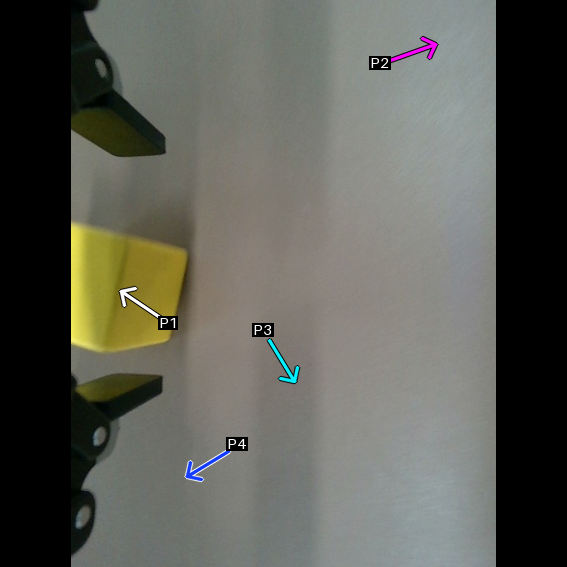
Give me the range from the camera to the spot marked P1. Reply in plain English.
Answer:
0.153 m from the camera.
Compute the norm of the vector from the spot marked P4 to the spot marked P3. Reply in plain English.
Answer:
About 0.078 m apart.
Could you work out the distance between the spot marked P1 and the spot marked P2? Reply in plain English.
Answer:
Around 0.178 m.
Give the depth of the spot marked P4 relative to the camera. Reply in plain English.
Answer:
Roughly 0.192 m.
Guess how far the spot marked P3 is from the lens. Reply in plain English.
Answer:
About 0.181 m from the camera.
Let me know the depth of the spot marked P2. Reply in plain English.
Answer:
Somewhere near 0.171 m.
